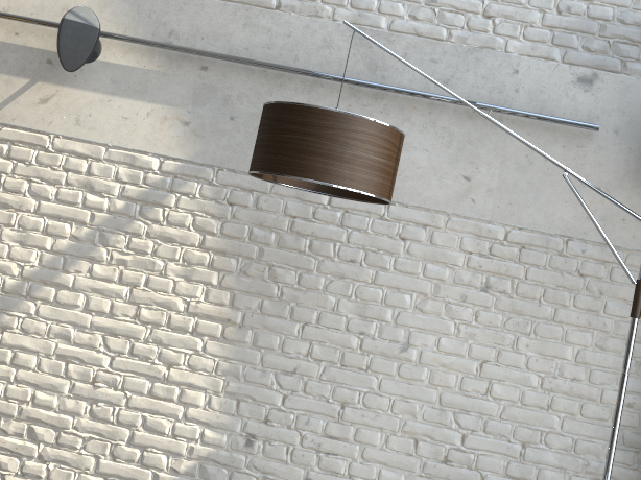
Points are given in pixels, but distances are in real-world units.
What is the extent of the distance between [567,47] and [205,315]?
208 centimetres

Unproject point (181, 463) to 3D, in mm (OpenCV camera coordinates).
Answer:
(-623, 1004, 4289)

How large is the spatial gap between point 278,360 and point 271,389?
5.3 inches

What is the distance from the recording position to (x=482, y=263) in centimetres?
415

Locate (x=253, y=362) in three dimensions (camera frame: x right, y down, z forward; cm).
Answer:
(-30, 55, 427)

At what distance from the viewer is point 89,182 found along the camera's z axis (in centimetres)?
441

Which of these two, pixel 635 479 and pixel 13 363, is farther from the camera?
pixel 13 363

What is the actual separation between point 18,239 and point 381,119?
1794 millimetres

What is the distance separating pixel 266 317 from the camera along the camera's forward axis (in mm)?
4272

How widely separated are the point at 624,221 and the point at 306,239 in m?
1.45

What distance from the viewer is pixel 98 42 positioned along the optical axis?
4.43 metres

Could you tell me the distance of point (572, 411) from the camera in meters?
4.07

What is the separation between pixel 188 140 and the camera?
4.36m

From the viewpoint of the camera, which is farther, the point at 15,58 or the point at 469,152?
the point at 15,58

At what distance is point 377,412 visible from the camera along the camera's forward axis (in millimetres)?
4192

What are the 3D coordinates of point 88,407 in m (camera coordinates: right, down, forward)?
(-1.06, 0.76, 4.36)

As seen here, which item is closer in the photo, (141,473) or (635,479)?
(635,479)

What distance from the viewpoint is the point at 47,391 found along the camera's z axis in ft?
14.4

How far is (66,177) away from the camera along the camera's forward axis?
4.43m

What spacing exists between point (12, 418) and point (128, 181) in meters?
1.21

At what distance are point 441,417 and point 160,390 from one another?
4.20 ft
